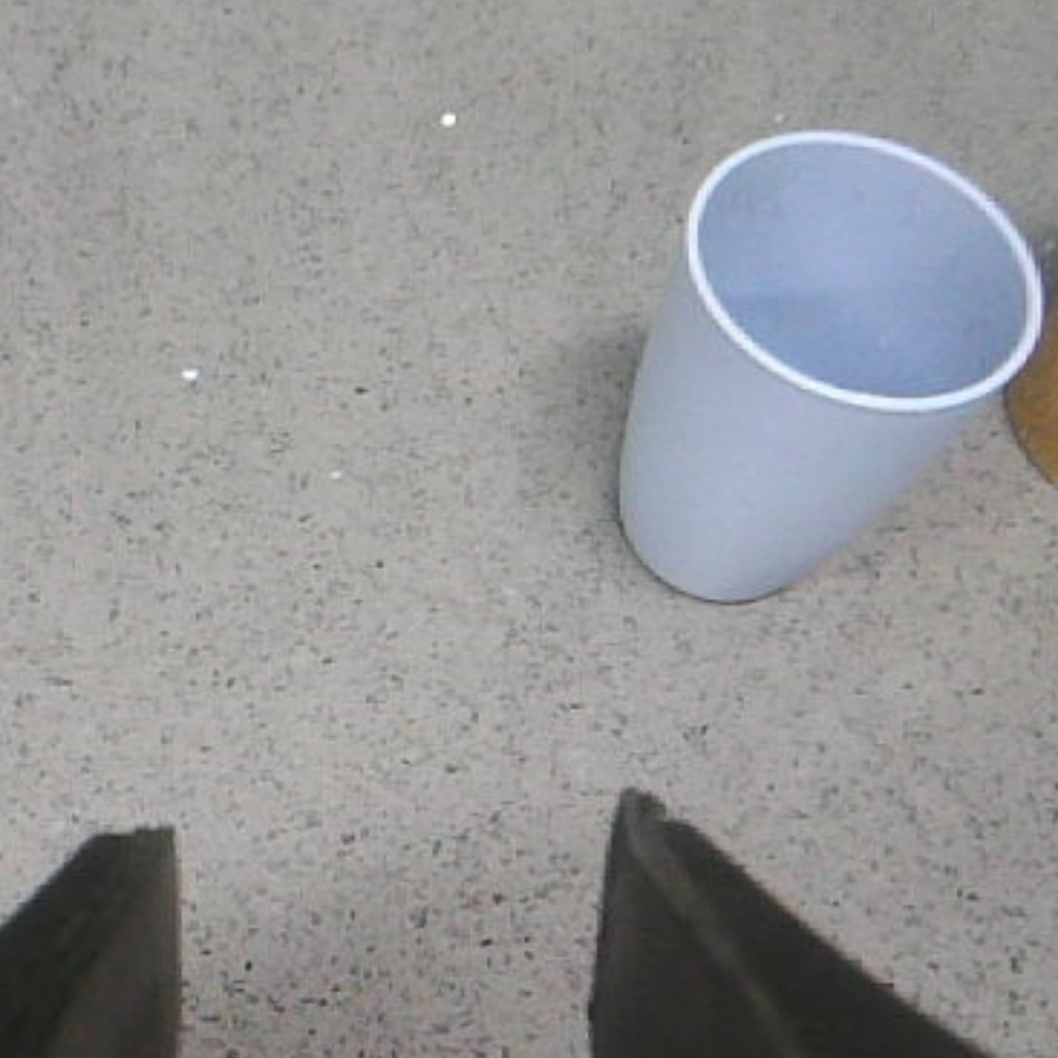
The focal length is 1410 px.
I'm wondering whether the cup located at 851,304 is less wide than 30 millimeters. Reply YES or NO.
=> NO.
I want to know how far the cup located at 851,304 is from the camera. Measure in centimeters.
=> 35.7 centimeters.
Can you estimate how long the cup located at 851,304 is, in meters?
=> 0.114 meters.
